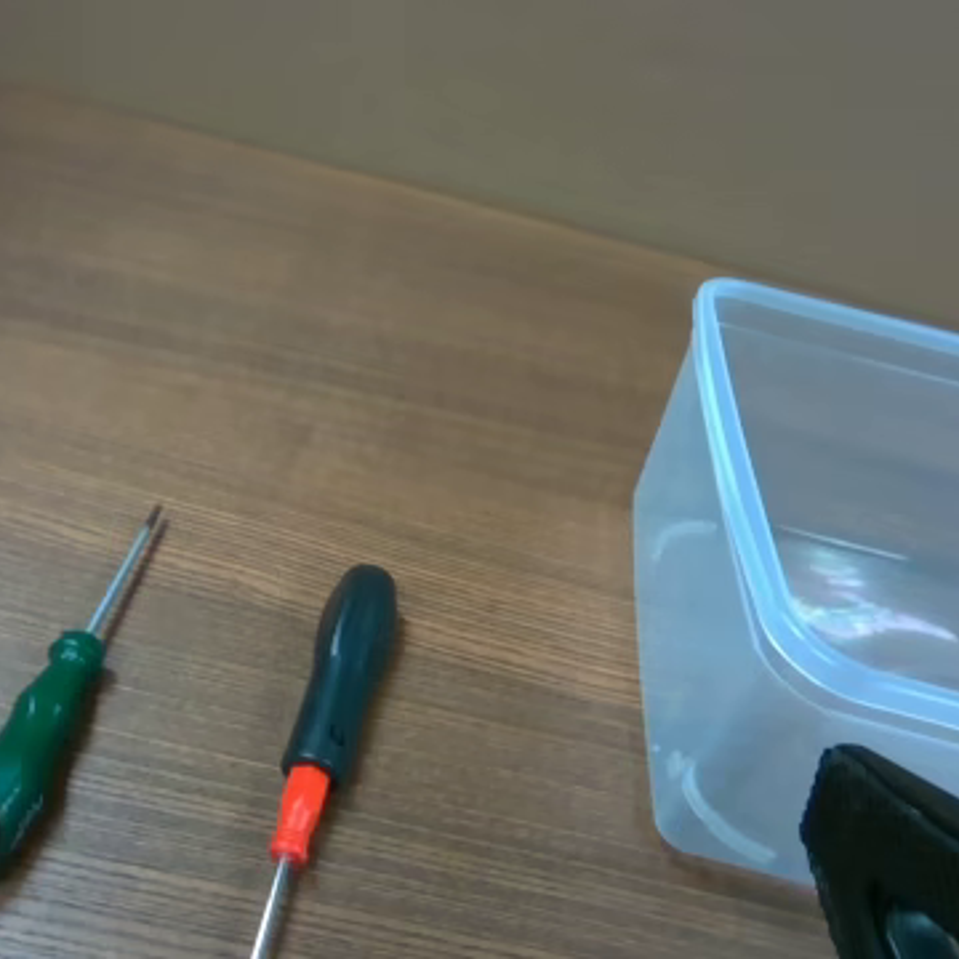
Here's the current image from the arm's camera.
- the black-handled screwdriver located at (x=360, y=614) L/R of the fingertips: left
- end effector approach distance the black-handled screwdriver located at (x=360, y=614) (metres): 0.153
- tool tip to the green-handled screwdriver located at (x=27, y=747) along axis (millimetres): 97
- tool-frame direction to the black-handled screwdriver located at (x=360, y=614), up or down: down
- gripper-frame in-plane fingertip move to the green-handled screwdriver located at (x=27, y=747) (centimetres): left by 9.6, down by 8.6
